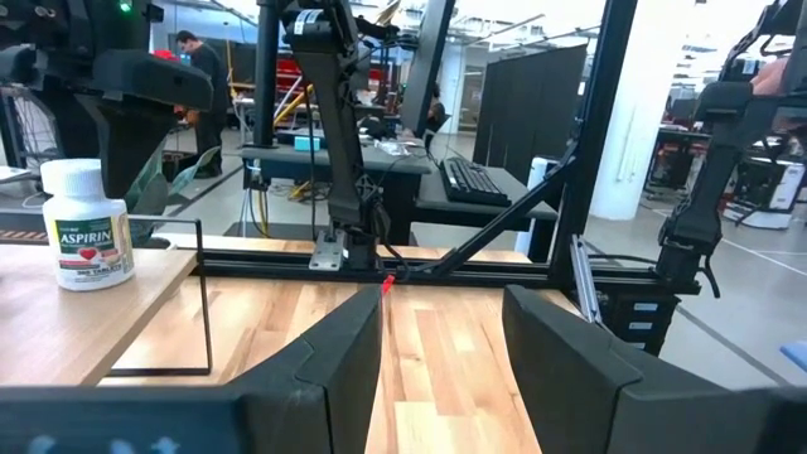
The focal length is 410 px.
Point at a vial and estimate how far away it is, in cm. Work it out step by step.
Location: (85, 216)
Opposite edges: (77, 159), (96, 289)
Size in pixels = √((96 − 77)² + (289 − 159)²) = 131 px
True size ≈ 9.8 cm
Distance = focal length × true size / size in pixels = 410 × 9.8 / 131 = 30.7 cm
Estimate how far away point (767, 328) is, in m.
2.31
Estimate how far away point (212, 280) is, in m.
0.64
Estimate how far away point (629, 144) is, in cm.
374.9
